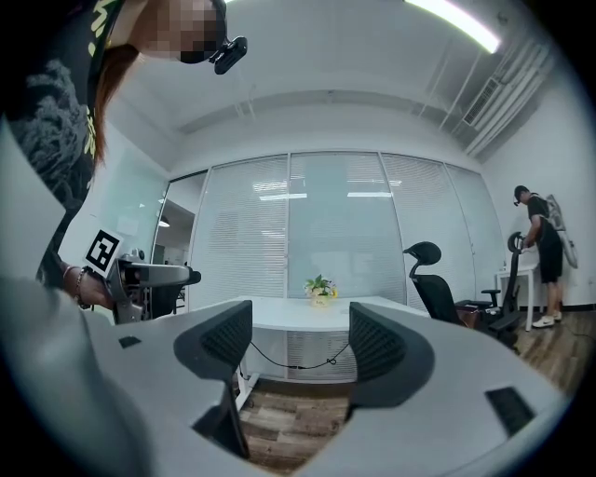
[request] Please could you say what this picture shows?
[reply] A fisheye view from a gripper shows an office-like room with glass partitions and blinds, white tables, black chairs, and people wearing dark clothes.
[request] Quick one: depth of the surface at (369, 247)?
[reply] roughly 1175 millimeters
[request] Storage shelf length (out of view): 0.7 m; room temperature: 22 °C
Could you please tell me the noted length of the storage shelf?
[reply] The storage shelf's noted length is 0.7 m.
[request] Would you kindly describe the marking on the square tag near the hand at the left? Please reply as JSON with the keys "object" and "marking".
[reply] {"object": "square tag", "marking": "black and white blocky code pattern"}
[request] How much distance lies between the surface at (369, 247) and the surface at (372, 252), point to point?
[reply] roughly 60 millimeters
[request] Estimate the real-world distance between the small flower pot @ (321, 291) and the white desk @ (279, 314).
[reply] roughly 302 millimeters
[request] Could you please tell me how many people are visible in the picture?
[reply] Two people
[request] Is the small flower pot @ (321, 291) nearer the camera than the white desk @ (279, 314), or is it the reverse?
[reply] the white desk
